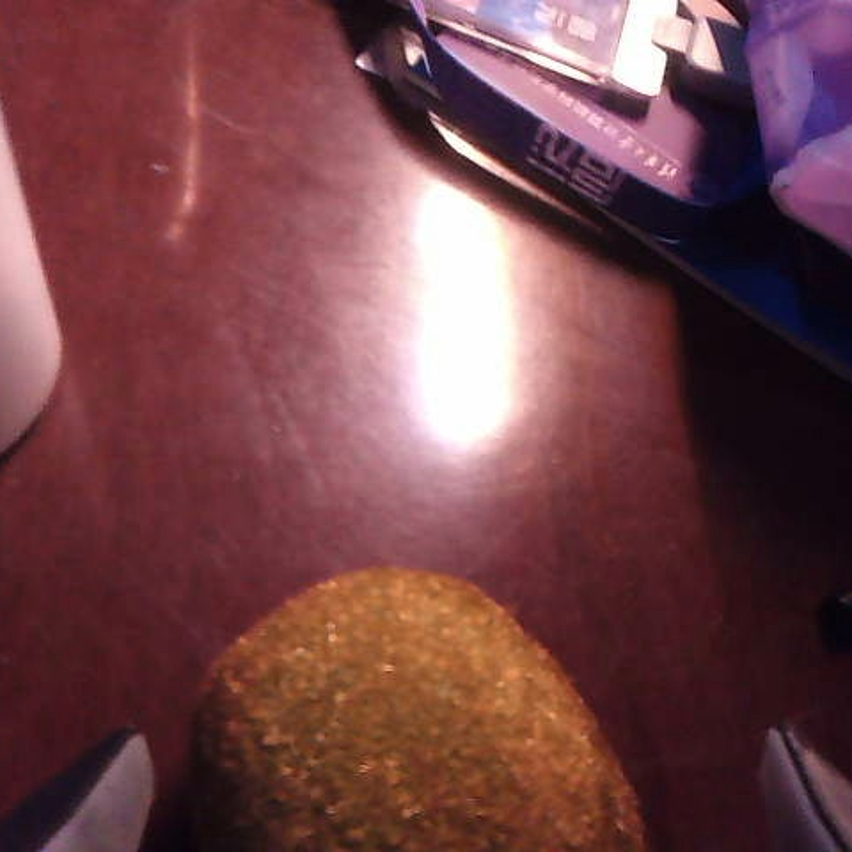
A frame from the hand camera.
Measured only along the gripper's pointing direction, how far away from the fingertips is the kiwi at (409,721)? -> Looks like 0.006 meters.
